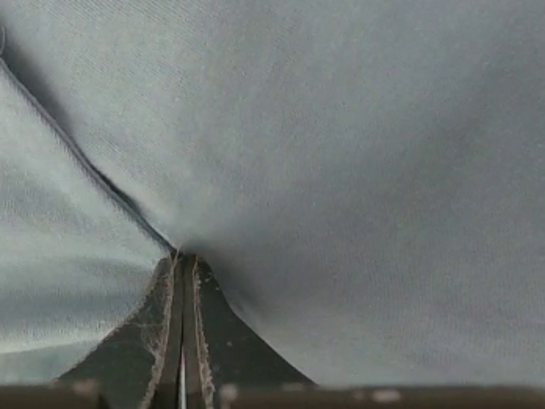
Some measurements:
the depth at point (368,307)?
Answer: 14.8 centimeters
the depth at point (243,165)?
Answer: 13.8 centimeters
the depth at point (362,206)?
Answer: 13.6 centimeters
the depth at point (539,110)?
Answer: 11.8 centimeters
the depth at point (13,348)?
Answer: 17.2 centimeters
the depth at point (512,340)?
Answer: 14.3 centimeters
